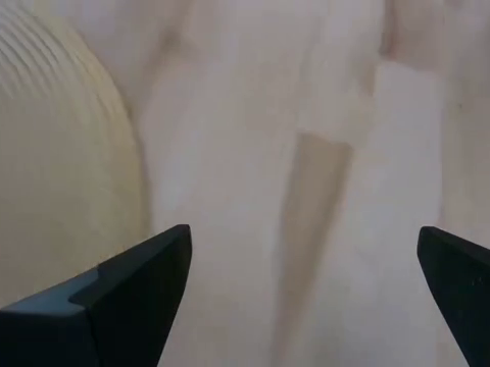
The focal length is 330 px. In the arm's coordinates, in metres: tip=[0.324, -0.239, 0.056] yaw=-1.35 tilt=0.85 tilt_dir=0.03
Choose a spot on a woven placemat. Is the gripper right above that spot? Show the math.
Woven placemat: at (35, 153)
Spot straight below the gripper: (280, 276)
Gap right in the picture ≈ -0.118 m
Gap up in the picture ≈ 0.051 m
Picture right, in the arm's axes = (cos(yaw), sin(yaw)) = (cos(-1.35), sin(-1.35)) = (0.219, -0.976)
Picture up, in the arm's axes = (-sin(yaw), cos(yaw)) = (0.976, 0.219)
Move = gap right · picture right + gap up · picture up = -0.118 · (0.219, -0.976) + 0.051 · (0.976, 0.219) = (0.024, 0.126) m
Target = tip + move = (0.324, -0.239) + (0.024, 0.126) = (0.348, -0.113) m
Distance to move = √(0.024² + 0.126²) = 0.128 m
Lined up (within 0.02 m)? 0.128 ≥ 0.02, so no
